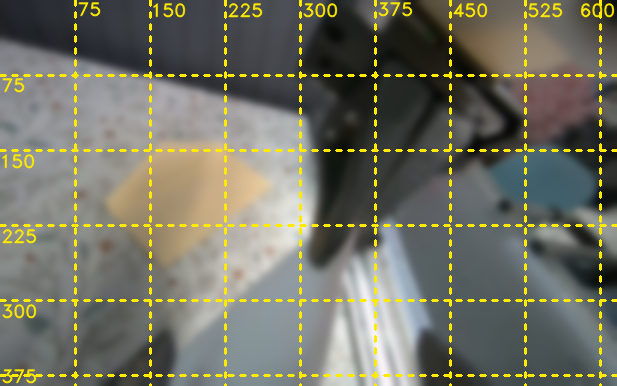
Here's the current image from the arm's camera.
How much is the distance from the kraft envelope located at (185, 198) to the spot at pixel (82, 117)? 24.2cm
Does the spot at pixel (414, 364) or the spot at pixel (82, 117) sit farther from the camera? the spot at pixel (82, 117)
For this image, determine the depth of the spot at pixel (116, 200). 32.8cm
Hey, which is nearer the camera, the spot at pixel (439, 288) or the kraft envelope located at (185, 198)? the kraft envelope located at (185, 198)
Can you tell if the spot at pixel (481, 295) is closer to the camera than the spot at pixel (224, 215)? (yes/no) no
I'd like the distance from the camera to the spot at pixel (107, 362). 22.6cm
